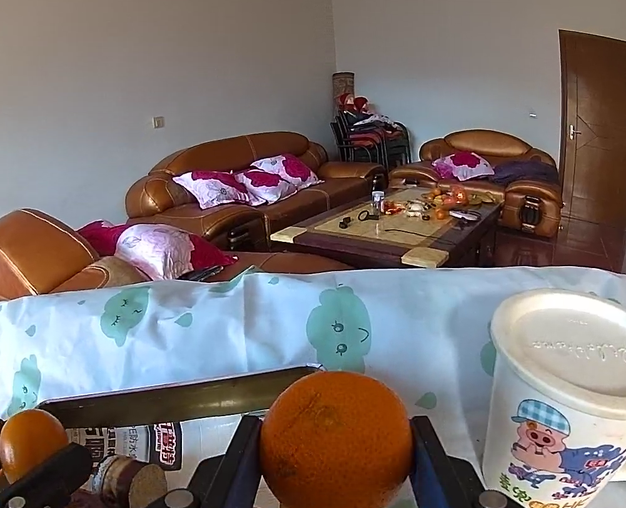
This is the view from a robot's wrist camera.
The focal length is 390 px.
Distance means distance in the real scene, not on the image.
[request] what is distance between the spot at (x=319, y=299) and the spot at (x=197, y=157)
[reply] In the real scene, the spot at (x=319, y=299) and the spot at (x=197, y=157) are separated by 2.72m, point to point.
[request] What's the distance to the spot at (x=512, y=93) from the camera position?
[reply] From where the picture was taken, the spot at (x=512, y=93) is about 3.45m away.
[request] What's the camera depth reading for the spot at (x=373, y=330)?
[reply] In this image, the depth of the spot at (x=373, y=330) is roughly 0.26m.
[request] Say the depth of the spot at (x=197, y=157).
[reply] The z-distance from the camera to the spot at (x=197, y=157) is 2.73m.
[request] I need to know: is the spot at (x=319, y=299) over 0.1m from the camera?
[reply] yes
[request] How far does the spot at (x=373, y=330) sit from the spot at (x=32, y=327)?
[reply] In the real scene, the spot at (x=32, y=327) and the spot at (x=373, y=330) are separated by 0.31m, point to point.
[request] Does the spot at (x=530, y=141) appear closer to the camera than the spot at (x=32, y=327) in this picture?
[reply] no
